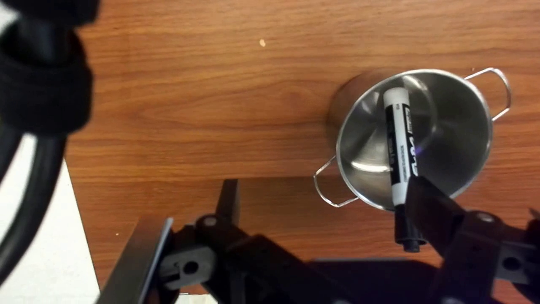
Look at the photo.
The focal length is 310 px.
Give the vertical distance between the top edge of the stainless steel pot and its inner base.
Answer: 7 centimetres.
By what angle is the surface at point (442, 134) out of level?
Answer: 86°.
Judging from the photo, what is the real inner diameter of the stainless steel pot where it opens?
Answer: 9 centimetres.
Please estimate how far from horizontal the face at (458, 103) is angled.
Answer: 85°.
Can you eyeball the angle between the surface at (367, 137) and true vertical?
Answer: 87°.
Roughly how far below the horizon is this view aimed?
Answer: 72°.
